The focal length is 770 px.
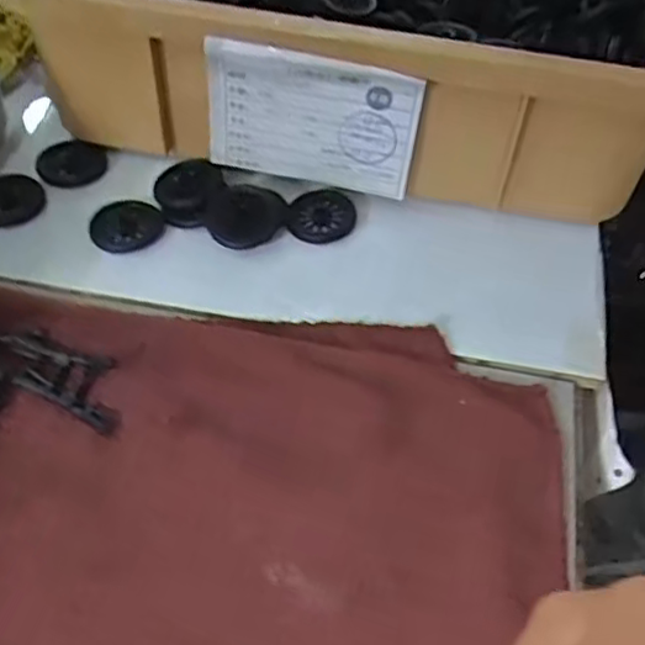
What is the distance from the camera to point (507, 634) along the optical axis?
27.8cm

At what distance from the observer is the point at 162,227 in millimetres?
422

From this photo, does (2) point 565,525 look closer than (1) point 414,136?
Yes

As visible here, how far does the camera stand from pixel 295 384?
345 mm

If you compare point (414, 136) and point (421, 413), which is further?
point (414, 136)

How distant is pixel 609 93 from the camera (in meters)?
0.347

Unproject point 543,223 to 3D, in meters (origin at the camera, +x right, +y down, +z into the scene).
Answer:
(0.125, -0.056, 0.435)

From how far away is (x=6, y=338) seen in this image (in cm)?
35.4

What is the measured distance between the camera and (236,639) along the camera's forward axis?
27.8cm

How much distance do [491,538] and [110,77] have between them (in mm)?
299

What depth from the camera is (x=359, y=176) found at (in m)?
0.421

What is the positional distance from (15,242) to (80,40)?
0.111 meters

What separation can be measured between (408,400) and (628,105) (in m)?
0.166

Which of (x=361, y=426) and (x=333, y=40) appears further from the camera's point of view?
(x=333, y=40)

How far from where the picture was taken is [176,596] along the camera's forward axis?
0.289m

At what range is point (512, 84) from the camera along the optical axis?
1.169ft

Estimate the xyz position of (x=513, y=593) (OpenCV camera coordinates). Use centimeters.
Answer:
(7.4, 10.5, 29.0)

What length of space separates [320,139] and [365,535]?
21.1 centimetres

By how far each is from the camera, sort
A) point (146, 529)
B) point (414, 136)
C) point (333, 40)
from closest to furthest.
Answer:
point (146, 529) → point (333, 40) → point (414, 136)

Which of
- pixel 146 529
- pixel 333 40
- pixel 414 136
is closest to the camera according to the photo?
pixel 146 529

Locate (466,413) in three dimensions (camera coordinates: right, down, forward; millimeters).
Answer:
(63, 40, 335)

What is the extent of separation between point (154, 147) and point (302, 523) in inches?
9.46
